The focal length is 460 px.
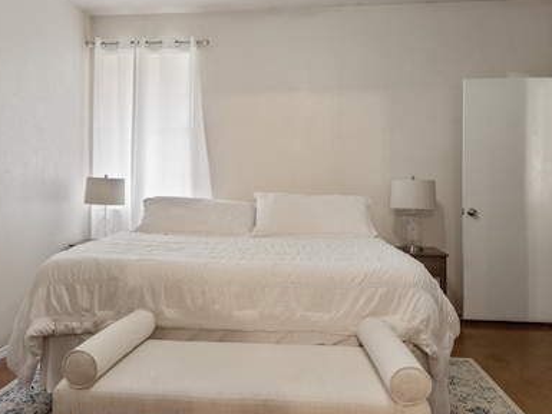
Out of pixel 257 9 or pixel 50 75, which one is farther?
pixel 257 9

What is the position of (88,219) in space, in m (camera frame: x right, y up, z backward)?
(-1.76, -0.12, -4.12)

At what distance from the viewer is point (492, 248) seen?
395 cm

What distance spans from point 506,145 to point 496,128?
0.16 metres

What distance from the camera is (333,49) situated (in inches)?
160

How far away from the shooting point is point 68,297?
2204mm

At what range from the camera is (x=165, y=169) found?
4075 millimetres

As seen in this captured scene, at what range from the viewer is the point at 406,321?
7.07ft

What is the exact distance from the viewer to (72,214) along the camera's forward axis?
385 cm

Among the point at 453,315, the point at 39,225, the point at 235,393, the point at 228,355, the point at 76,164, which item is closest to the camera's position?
the point at 235,393

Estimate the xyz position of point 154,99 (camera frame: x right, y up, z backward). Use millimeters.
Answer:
(-1128, 991, -4087)

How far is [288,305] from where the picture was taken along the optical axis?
7.19 feet

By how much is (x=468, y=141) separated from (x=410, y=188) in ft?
2.23

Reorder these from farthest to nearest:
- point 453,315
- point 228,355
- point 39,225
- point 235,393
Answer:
point 39,225 > point 453,315 > point 228,355 > point 235,393

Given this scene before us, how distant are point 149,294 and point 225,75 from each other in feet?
8.25

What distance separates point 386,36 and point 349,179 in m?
1.29

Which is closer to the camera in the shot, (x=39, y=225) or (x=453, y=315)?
(x=453, y=315)

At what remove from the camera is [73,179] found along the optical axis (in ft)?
12.6

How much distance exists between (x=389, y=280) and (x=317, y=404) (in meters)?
0.80

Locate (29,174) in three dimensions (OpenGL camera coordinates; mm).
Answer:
(-1787, 239, -3136)

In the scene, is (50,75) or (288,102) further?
(288,102)

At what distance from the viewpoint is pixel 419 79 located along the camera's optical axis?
408 centimetres

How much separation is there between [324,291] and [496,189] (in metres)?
2.40
